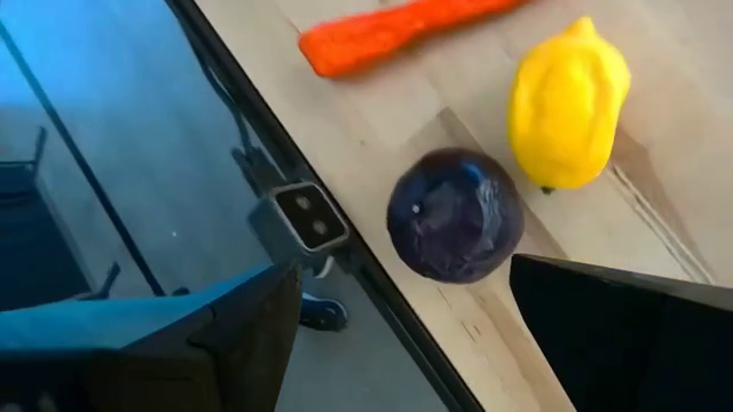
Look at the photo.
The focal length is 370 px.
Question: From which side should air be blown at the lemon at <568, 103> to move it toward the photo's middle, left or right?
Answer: Right.

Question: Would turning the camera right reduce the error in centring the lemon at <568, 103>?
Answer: Yes.

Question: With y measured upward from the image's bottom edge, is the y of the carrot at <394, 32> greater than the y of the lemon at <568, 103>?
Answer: Yes.

